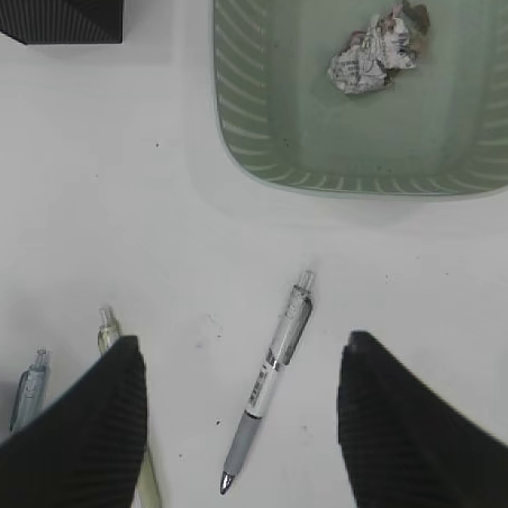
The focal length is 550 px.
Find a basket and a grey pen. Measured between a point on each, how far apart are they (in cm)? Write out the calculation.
Basket: at (464, 123), depth ≈ 31.4 cm
Grey pen: at (298, 311), depth ≈ 33.4 cm
Gap in the image plane ≈ 14.4 cm
Depth gap = 33.4 - 31.4 = 2.0 cm
Straight-line distance = sqrt(gap in the image plane^2 + depth gap^2) = sqrt(14.4^2 + 2.0^2) = 14.5 cm
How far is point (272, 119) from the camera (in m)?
0.332
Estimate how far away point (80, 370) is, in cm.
37.2
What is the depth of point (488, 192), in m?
0.230
